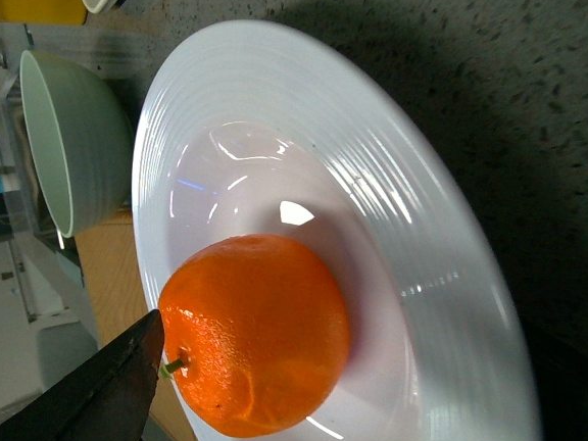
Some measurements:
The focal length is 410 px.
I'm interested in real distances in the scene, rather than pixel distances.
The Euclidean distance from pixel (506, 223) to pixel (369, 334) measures 62 millimeters.
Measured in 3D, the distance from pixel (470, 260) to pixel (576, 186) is 34 millimeters.
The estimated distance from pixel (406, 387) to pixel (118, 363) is 94 millimeters.
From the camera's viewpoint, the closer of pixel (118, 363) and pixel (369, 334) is pixel (118, 363).
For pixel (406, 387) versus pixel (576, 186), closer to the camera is pixel (576, 186).
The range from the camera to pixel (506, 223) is 104 millimeters.
